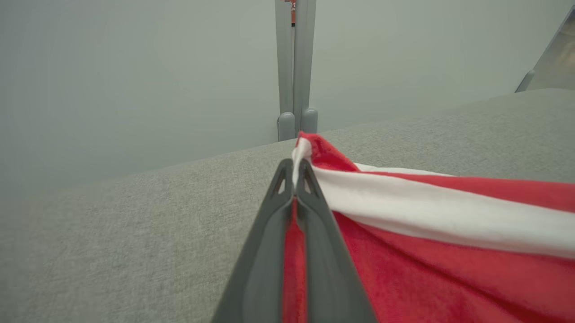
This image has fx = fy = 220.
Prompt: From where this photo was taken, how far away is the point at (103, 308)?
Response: 11.8 cm

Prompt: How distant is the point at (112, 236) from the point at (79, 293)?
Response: 3.9 cm

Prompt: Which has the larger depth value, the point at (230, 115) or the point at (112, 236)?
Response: the point at (230, 115)

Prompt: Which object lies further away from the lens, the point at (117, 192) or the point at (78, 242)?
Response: the point at (117, 192)

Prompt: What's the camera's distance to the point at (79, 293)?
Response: 12.3 cm

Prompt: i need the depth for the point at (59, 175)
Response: 41.7 cm

